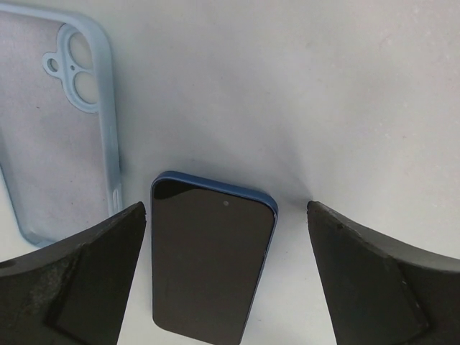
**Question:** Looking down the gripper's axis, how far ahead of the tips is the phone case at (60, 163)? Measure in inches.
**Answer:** 1.3 inches

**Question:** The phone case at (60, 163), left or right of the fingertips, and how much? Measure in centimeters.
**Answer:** left by 10.4 centimeters

